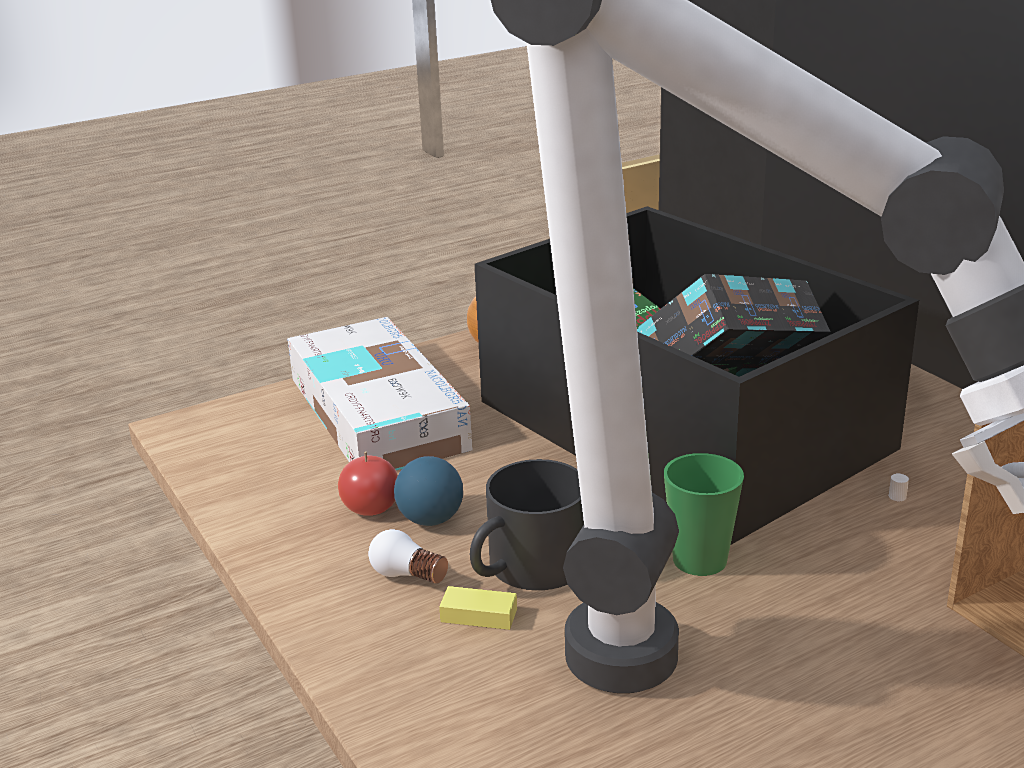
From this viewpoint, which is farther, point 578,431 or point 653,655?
point 653,655

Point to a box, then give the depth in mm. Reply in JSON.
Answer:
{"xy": [379, 394], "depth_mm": 1343}

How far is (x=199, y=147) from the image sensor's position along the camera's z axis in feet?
16.103

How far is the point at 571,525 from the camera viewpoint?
3.618 feet

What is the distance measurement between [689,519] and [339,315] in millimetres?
2452

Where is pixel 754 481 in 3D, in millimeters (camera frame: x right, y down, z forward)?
(224, 90, 1162)

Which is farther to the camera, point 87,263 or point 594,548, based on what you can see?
point 87,263

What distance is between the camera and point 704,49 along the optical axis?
2.578 ft

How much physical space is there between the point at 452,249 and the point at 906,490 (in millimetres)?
2741

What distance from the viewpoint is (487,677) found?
3.354ft

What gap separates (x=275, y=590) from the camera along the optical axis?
3.726 ft

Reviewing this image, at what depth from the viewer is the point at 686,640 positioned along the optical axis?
105.5 centimetres

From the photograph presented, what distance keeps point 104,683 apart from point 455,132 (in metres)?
3.239

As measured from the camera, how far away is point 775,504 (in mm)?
1199

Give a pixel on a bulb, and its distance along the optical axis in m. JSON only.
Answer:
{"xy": [405, 557], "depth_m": 1.121}

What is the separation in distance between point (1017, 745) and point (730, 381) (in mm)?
368

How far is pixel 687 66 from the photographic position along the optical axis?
0.790 meters

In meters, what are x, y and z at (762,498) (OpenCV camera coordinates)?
(0.235, 0.107, 1.181)

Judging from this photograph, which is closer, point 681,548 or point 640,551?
point 640,551
